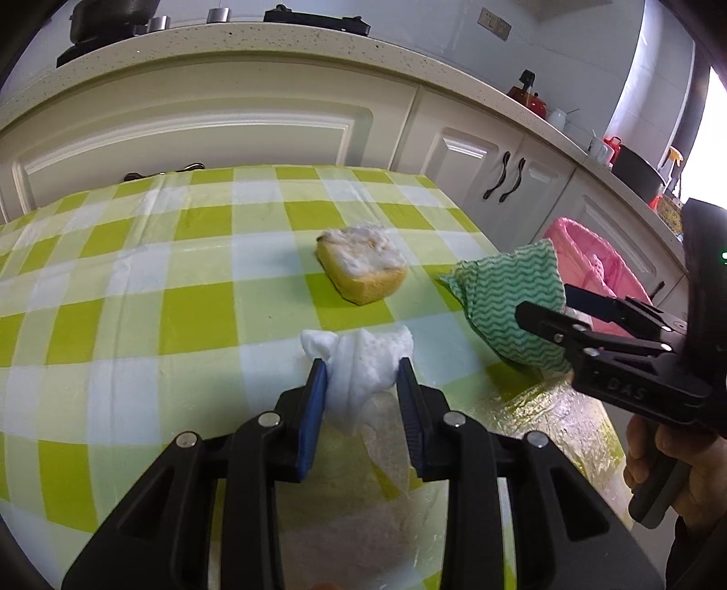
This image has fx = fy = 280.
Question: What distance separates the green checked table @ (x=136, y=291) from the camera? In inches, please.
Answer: Approx. 6.5 inches

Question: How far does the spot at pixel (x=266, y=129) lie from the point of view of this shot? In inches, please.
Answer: Approx. 12.6 inches

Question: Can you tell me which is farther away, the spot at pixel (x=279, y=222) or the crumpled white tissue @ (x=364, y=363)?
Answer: The spot at pixel (x=279, y=222)

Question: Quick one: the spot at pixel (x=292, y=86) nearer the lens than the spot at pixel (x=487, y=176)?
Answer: Yes

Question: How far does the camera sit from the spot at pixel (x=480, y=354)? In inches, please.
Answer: Approx. 8.3 inches

